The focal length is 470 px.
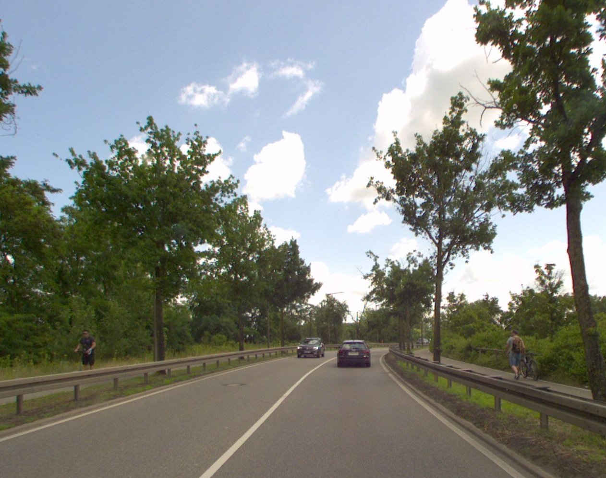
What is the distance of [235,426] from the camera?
7875mm

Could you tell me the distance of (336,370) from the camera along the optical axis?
72.4 feet

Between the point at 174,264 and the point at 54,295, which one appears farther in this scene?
the point at 54,295

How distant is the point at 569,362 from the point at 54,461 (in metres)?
12.9

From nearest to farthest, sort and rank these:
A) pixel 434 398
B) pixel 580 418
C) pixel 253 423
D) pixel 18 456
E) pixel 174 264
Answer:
pixel 580 418 → pixel 18 456 → pixel 253 423 → pixel 434 398 → pixel 174 264

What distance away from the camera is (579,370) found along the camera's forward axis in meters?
11.8

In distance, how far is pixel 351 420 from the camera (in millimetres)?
8240

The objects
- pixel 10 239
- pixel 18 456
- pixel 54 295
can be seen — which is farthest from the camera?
pixel 54 295

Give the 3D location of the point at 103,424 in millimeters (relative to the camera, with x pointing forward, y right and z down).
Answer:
(8497, -3668, 3383)

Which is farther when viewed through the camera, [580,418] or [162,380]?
[162,380]

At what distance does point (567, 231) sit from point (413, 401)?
5.92 meters

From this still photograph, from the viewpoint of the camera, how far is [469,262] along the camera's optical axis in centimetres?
1853

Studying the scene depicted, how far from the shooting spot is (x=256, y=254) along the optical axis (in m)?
31.6

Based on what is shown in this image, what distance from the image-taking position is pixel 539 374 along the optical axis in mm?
14420

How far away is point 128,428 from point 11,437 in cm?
169

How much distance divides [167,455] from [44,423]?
3.97 m

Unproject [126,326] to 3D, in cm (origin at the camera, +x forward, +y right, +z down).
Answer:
(3198, -1169, 590)

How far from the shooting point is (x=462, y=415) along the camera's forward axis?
7.82 meters

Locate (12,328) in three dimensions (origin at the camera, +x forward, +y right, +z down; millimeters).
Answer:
(24960, -14745, 4679)

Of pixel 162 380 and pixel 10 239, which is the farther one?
pixel 10 239

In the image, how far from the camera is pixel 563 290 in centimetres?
2181

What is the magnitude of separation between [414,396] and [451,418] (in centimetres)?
372

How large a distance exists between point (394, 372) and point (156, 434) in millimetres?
13851
